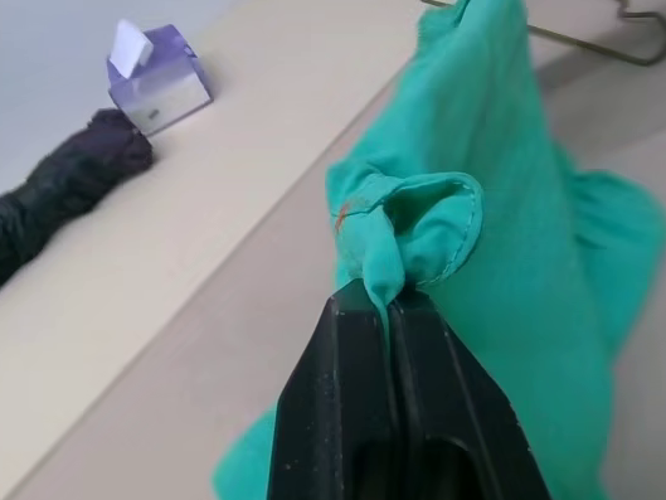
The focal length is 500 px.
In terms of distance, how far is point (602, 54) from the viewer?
357 millimetres

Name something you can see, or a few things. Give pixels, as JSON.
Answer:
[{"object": "wire hanger", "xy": [577, 24]}]

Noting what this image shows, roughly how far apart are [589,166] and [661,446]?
0.163 meters

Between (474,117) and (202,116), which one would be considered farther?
(202,116)

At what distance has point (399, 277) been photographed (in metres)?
0.084

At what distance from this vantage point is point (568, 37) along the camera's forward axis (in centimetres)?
38.2

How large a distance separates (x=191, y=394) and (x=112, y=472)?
5.9 cm

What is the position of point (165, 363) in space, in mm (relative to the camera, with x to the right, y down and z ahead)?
(-105, 71, 307)

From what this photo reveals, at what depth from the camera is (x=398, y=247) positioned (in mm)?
95

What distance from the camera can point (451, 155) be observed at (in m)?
0.155

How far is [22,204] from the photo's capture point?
44.9 centimetres

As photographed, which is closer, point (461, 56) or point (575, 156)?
point (461, 56)

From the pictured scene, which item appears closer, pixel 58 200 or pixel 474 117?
pixel 474 117

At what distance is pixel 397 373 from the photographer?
0.230 ft

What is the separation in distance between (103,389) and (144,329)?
4.6 cm

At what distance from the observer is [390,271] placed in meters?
0.085

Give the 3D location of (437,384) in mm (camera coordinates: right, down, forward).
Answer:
(14, 18, 66)

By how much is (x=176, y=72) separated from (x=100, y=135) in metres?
0.111
